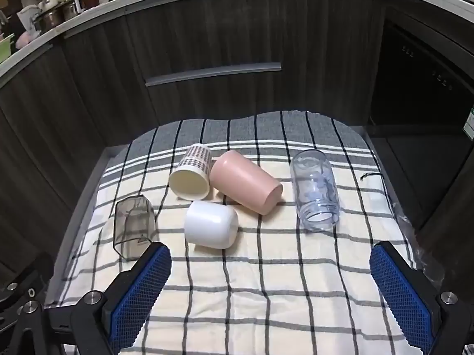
For the dishwasher to come late in a sideways sweep across the picture, which side should the sweep start on, right or left?

left

If the white cup at pixel (x=210, y=225) stays put and the dishwasher is nudged sideways toward it, is the dishwasher nudged right or left?

left

If the rule is 'grab the dishwasher unless it is closer to the camera than the pink cup at pixel (x=235, y=175)', should the dishwasher be grabbed?

yes

Which of the dishwasher or the pink cup at pixel (x=235, y=175) has the larger y coordinate if y increases downward in the image?

the pink cup

Taking image rows numbered from the bottom, is the row of the dishwasher minus the row of the white cup at pixel (x=210, y=225) negative or positive?

positive

